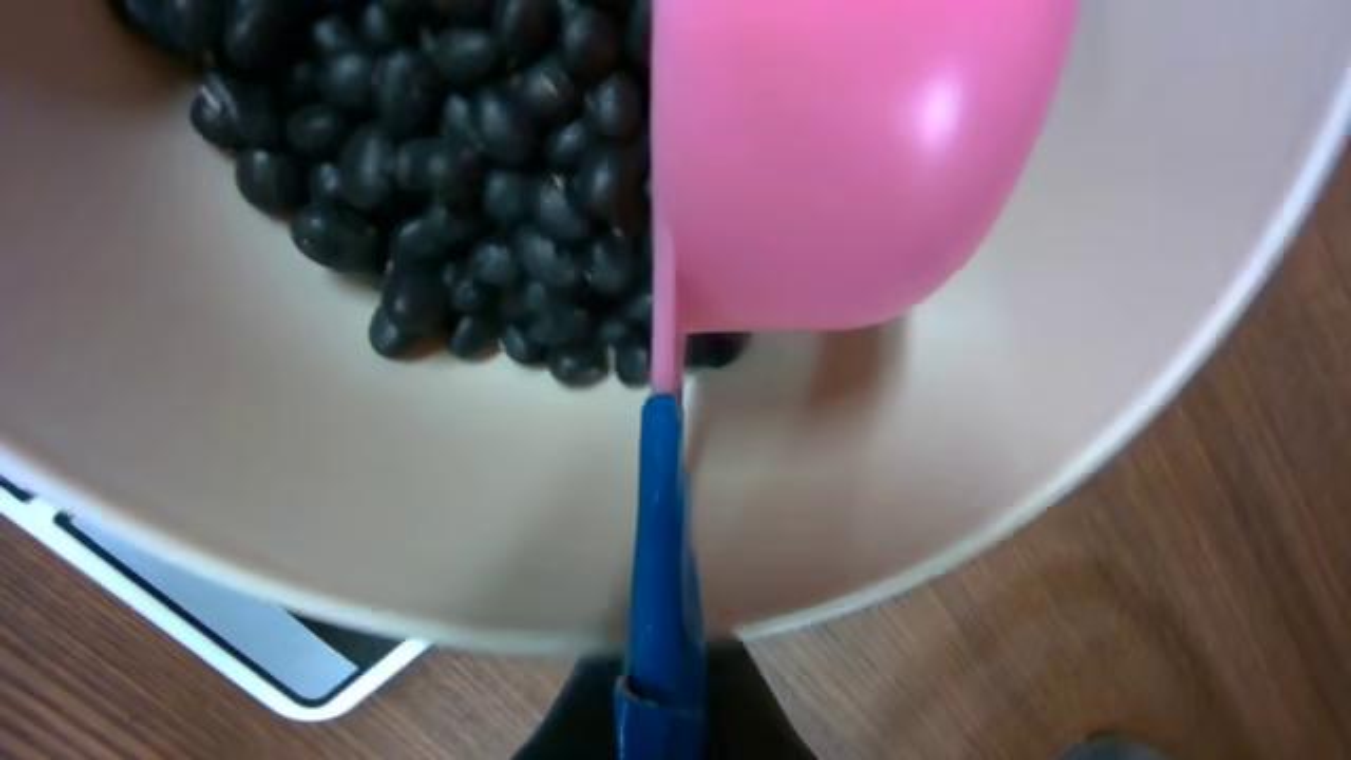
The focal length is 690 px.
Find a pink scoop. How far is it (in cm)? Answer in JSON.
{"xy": [851, 108], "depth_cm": 7.4}
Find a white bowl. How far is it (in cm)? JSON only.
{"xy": [402, 495], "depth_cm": 9.1}
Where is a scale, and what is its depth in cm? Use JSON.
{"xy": [302, 663], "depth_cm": 15.4}
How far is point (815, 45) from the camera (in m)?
0.072
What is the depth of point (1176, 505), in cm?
22.5
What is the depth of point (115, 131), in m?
0.091
